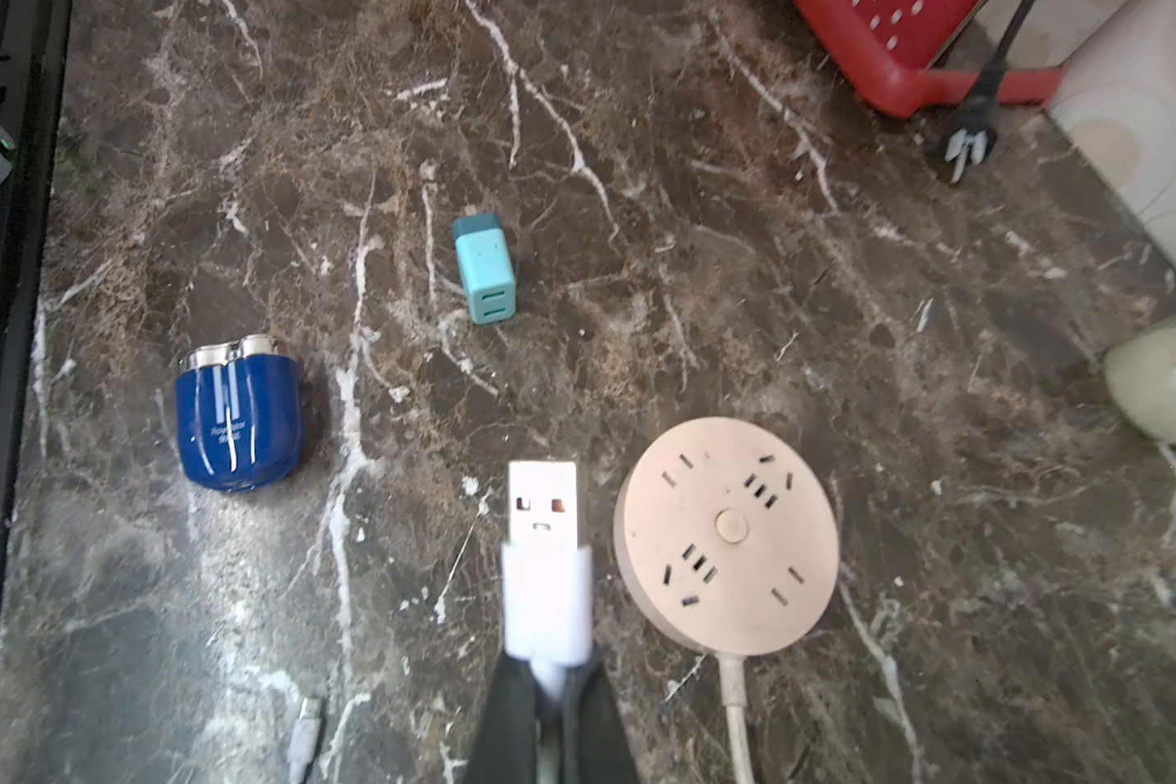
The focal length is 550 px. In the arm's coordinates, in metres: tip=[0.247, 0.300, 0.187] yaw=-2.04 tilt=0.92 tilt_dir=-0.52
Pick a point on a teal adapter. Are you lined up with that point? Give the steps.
Teal adapter: at (477, 230)
Where the gripper would land, going straight down: (522, 656)
Gap right in the image ~ -0.031 m
Gap up in the image ~ 0.195 m
Image right, in the arm's axes = (cos(yaw), sin(yaw)) = (cos(-2.04), sin(-2.04)) = (-0.452, -0.892)
Image up, in the arm's axes = (-sin(yaw), cos(yaw)) = (0.892, -0.452)
Move = gap right * image right + gap up * image up = -0.031 * (-0.452, -0.892) + 0.195 * (0.892, -0.452) = (0.188, -0.060) m
Target = tip + move = (0.247, 0.300) + (0.188, -0.060) = (0.435, 0.240) m
Length of the move = sqrt(0.188**2 + (-0.060)**2) = 0.197 m
Lined up (within 0.02 m)? 0.197 >= 0.02, so no
